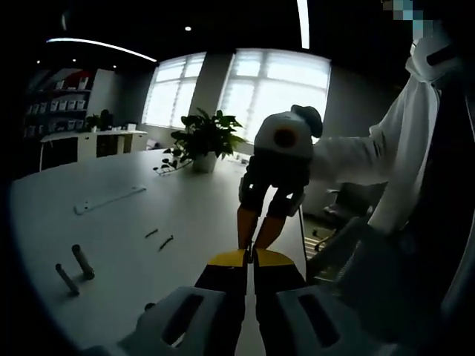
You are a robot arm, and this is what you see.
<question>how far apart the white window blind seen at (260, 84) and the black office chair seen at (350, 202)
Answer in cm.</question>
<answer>around 237.2cm</answer>
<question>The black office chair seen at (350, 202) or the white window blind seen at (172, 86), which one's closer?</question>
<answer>the black office chair</answer>
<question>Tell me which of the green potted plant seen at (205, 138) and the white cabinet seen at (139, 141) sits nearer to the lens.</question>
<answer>the green potted plant</answer>
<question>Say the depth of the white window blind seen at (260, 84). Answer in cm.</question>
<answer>around 232.5cm</answer>
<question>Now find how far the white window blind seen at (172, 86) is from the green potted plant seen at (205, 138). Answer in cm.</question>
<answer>around 328.1cm</answer>
